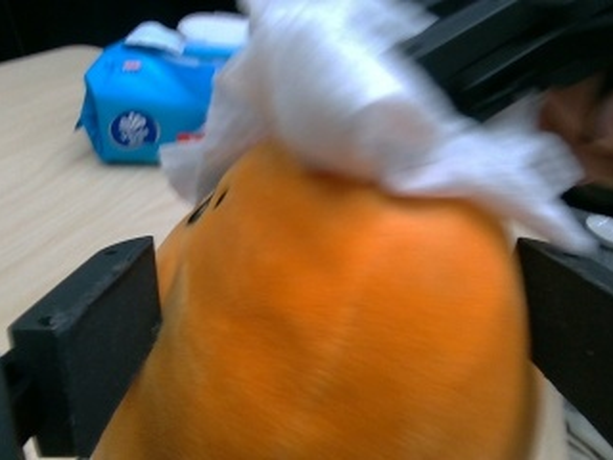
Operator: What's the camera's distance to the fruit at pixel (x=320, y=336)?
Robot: 67 mm
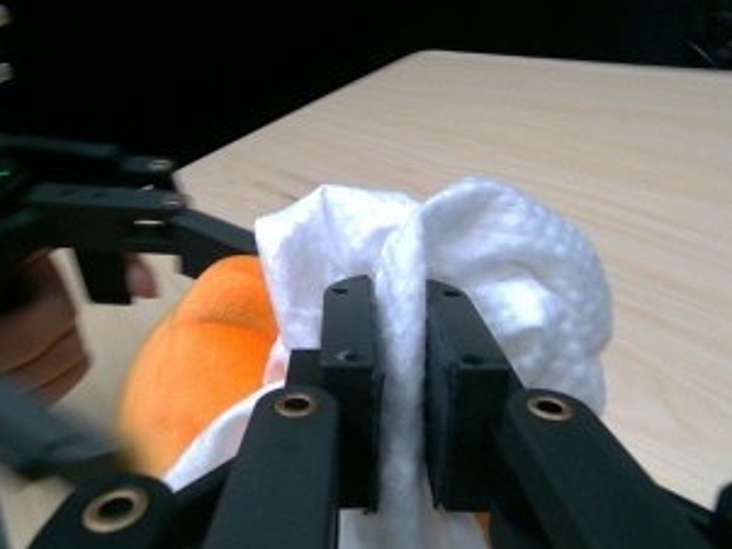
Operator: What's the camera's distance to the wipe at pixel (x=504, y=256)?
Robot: 107 mm
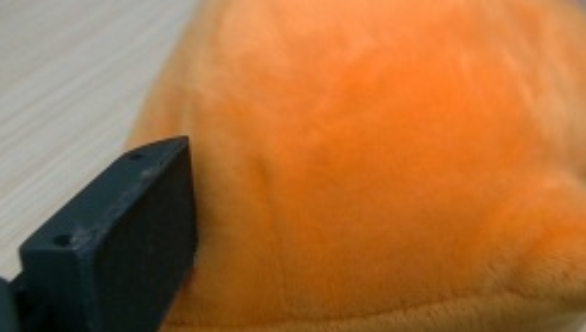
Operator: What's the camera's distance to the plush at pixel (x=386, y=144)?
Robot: 99 mm
